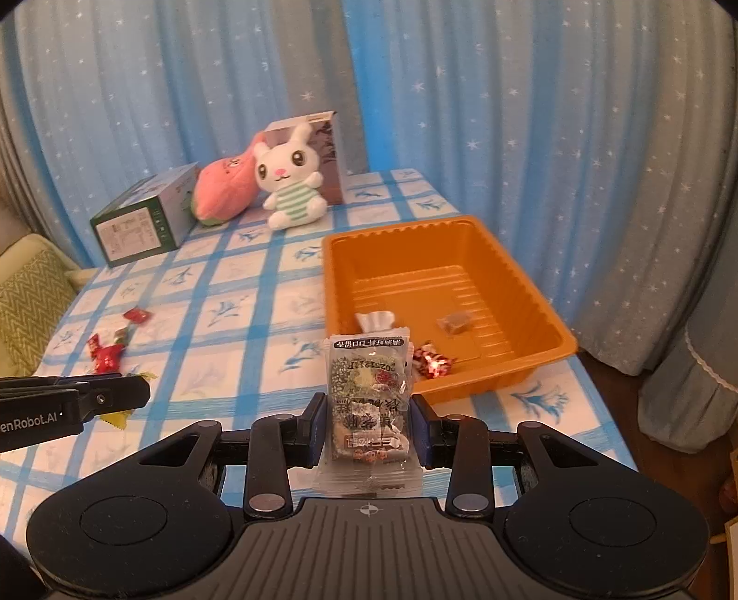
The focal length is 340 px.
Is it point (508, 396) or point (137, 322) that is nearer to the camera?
point (508, 396)

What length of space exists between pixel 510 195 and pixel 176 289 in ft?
2.592

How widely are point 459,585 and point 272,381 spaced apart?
34.9cm

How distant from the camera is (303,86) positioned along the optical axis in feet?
2.308

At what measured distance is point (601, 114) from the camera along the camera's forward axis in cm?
66.6

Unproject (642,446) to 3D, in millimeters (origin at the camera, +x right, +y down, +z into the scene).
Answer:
(998, 512, 886)

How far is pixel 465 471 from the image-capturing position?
2.62 inches

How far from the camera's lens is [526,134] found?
0.706 m

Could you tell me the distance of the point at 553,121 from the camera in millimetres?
713

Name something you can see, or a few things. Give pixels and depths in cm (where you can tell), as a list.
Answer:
- white-ended wrapped snack (376, 319): 38.1 cm
- orange tray (551, 323): 29.0 cm
- small brownish sweet (455, 322): 38.5 cm
- red-and-white foil candy (432, 361): 33.5 cm
- clear snack packet (367, 397)

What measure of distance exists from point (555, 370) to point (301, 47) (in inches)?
31.72

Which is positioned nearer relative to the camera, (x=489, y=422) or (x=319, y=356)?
(x=489, y=422)

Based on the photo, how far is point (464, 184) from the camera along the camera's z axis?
0.858m

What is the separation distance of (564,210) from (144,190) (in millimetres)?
1090

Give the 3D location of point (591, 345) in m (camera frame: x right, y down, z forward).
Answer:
(0.892, 0.172, 1.185)

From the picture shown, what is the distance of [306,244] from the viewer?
580mm

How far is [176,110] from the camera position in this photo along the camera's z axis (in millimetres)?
807

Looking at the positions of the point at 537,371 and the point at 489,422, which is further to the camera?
the point at 537,371
